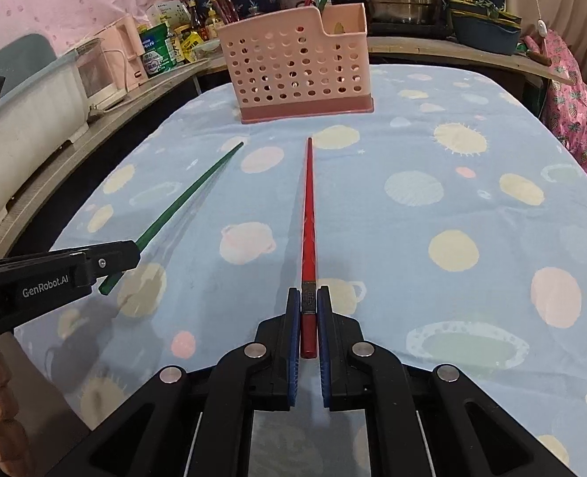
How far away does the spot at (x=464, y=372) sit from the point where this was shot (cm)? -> about 10.8 centimetres
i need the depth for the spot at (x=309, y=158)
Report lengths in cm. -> about 25.5 centimetres
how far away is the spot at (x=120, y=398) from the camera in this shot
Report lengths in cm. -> about 13.1 centimetres
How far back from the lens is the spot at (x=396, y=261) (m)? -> about 0.164 metres
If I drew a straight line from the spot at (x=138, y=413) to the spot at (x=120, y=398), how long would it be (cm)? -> about 12.4 centimetres
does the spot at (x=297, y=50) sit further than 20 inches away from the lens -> no
